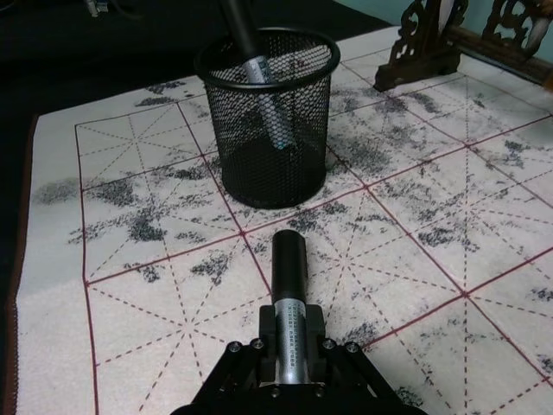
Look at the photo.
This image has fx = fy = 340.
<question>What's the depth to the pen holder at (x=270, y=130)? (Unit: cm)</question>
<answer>Approximately 20.2 cm</answer>
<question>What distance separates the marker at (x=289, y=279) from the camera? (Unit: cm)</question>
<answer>Approximately 16.9 cm</answer>
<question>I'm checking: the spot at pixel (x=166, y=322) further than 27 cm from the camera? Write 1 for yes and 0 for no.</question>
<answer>0</answer>
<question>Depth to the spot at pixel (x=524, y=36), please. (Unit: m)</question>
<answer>Approximately 0.264 m</answer>
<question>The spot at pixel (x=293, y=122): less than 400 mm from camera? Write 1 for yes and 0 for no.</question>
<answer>1</answer>
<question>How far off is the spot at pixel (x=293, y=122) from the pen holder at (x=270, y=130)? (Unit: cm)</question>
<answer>Approximately 1.5 cm</answer>
